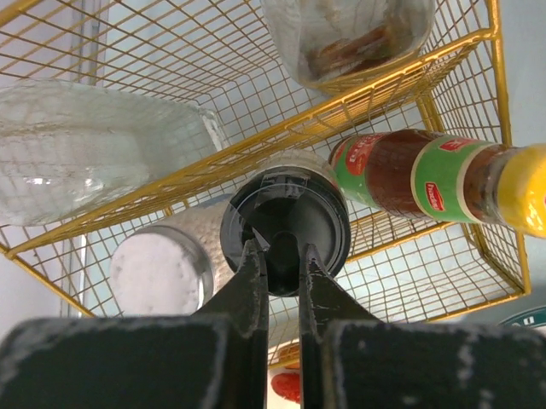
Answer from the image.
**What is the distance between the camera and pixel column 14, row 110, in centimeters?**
around 14.0 cm

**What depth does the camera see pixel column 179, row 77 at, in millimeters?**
around 362 mm

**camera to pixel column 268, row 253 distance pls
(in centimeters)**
around 12.9 cm

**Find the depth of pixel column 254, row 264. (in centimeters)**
around 11.7 cm

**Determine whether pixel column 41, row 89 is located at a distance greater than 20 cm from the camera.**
no

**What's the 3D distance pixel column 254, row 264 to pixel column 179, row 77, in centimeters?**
around 29.7 cm

